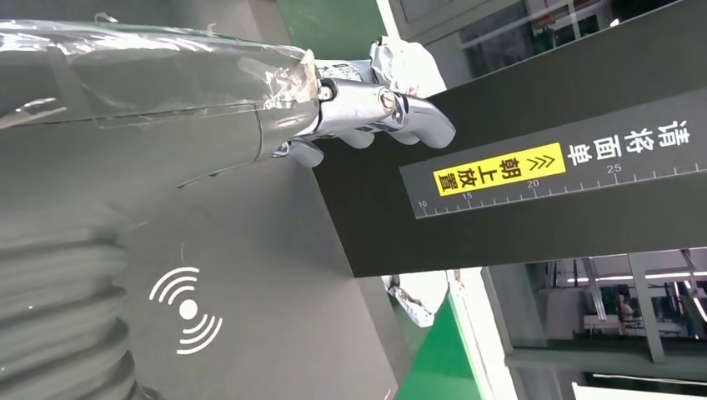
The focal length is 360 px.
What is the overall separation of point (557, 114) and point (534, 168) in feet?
0.13

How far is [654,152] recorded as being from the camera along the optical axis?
21.8cm

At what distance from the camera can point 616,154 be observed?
8.97 inches

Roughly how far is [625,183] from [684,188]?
0.03m

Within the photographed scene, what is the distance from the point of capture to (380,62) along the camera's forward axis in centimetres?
43.7

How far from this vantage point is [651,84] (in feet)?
0.68

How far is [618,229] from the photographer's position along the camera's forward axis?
242 mm

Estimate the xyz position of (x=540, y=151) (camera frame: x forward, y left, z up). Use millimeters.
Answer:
(249, -130, 32)

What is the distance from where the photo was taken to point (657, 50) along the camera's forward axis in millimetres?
202

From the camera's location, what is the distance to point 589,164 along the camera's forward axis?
9.34 inches

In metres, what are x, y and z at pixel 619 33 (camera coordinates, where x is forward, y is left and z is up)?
(0.208, -0.155, 0.096)

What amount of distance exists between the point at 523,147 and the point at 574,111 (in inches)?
1.51

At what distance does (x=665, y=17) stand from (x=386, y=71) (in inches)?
11.06

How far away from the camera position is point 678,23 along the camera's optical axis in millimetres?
194

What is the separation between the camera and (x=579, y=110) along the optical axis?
23.0 cm

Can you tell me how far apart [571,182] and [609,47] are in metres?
0.09

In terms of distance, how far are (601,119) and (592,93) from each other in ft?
0.06

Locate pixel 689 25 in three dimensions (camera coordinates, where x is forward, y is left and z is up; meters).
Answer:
(0.193, -0.181, 0.093)
